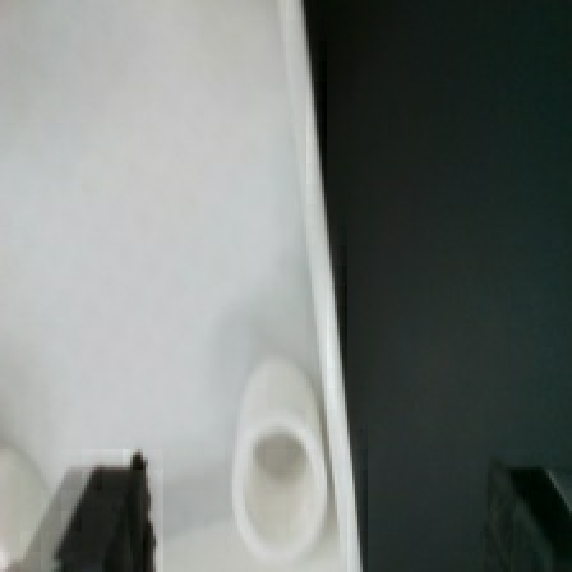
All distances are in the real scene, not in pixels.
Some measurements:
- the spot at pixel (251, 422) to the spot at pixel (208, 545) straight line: 5.2 cm.
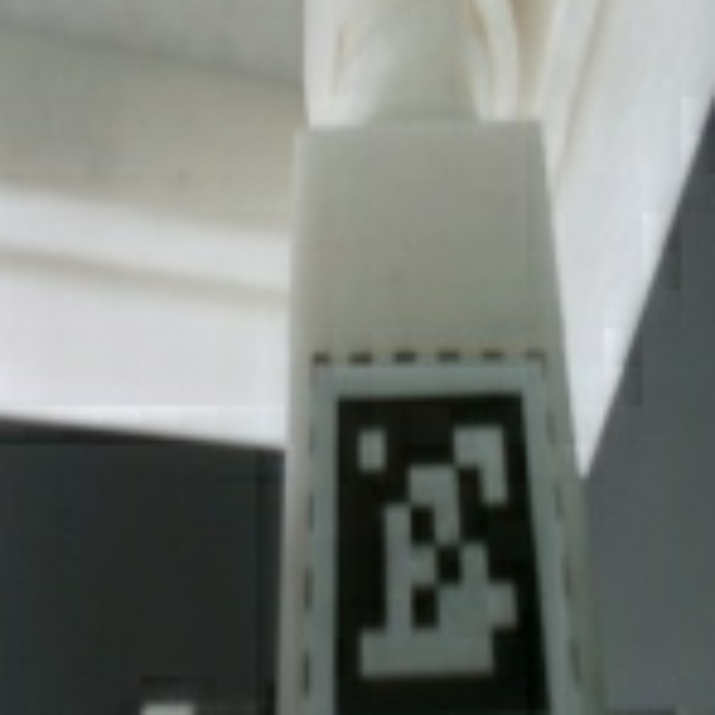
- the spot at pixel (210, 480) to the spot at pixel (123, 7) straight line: 8.2 cm.
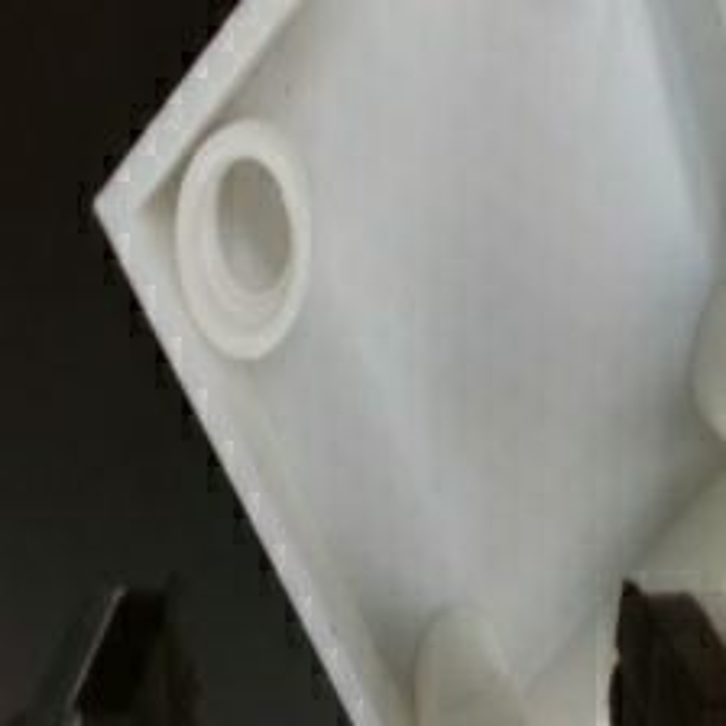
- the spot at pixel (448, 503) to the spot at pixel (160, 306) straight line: 9.8 cm.
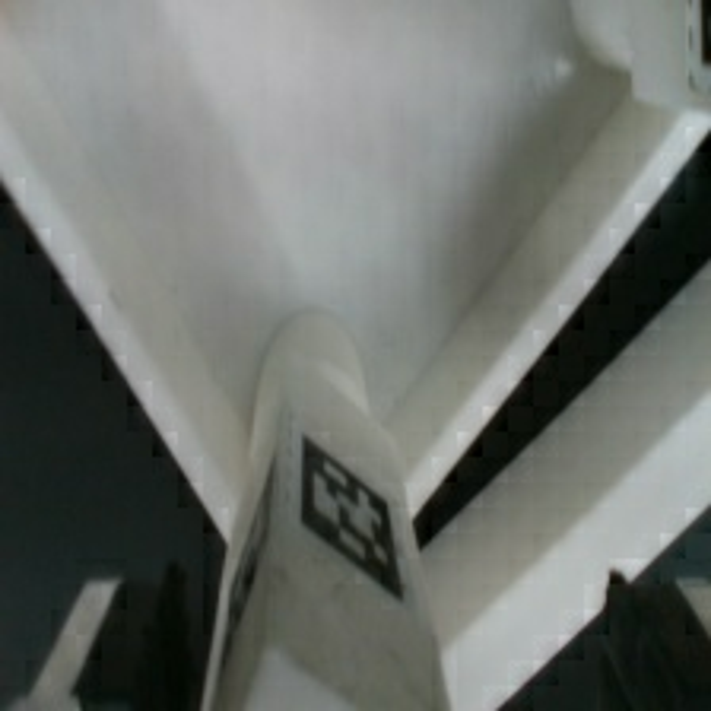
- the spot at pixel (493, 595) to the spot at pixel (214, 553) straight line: 8.7 cm.
